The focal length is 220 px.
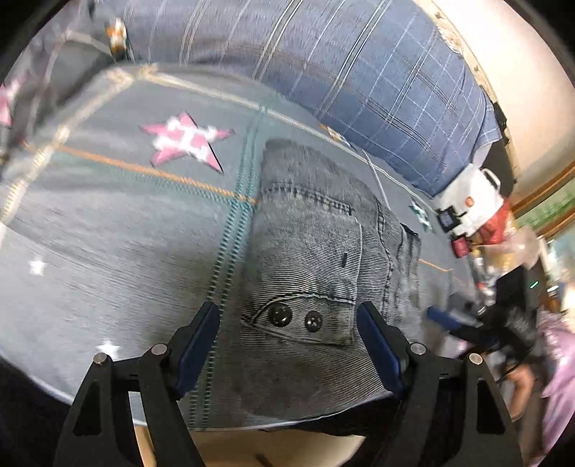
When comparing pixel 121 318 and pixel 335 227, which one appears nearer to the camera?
pixel 121 318

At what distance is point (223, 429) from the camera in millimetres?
103

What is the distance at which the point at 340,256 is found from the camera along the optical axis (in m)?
0.161

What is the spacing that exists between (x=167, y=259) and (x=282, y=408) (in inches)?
4.78

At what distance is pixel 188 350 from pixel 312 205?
0.131 m

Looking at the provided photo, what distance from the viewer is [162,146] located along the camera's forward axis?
17.3 centimetres

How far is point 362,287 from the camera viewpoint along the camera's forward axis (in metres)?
0.164

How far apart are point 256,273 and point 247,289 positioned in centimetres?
1.2

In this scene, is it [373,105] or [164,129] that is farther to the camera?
[373,105]

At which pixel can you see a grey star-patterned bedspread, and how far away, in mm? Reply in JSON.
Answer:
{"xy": [108, 252], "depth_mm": 116}

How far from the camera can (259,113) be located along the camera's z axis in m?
0.284

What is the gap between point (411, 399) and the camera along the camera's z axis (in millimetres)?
46

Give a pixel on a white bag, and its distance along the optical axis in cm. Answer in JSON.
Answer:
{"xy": [471, 194], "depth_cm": 51.6}

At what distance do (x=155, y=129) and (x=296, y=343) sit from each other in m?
0.233

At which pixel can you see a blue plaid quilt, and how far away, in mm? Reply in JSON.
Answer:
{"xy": [359, 72], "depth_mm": 344}

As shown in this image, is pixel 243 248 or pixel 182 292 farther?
pixel 243 248

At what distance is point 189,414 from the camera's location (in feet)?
0.322

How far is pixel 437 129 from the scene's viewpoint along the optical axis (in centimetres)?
44.7

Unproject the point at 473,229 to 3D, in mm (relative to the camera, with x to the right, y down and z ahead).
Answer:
(586, -53, 503)

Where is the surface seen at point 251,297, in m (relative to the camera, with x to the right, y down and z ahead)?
(-0.021, 0.032, 0.134)
